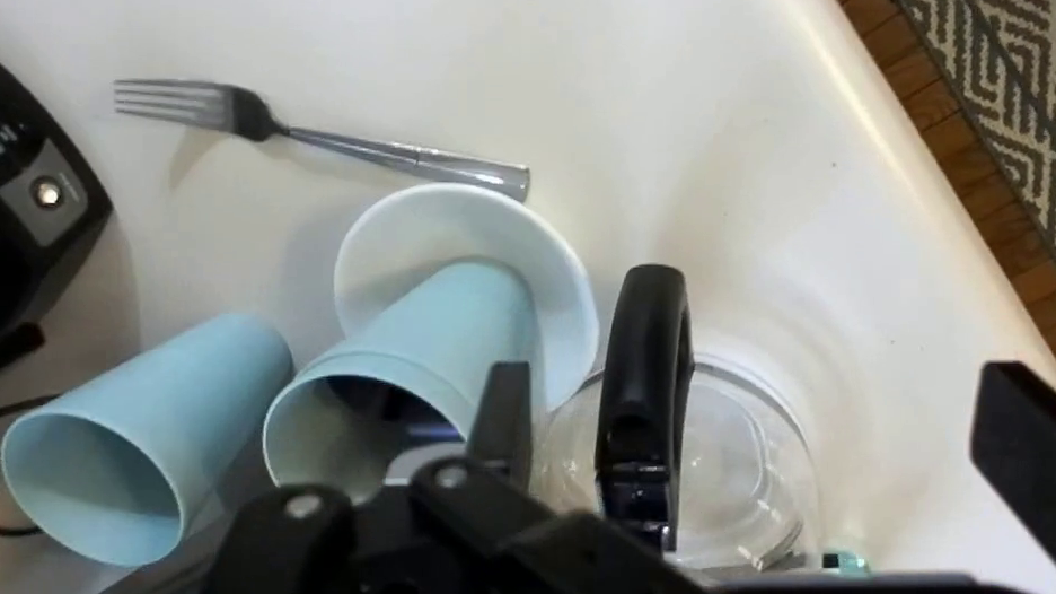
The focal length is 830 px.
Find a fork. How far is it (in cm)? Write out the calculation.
Position in the image: (210, 105)
Edge pixels: (113, 85), (529, 177)
Apparent size = √((529 − 113)² + (177 − 85)²) = 426 px
Real size ≈ 22.9 cm
Depth = focal length × real size ÷ apparent size = 830 × 22.9 ÷ 426 = 44.6 cm
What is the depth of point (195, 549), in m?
0.44
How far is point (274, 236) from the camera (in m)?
0.45
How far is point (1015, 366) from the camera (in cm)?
15.1
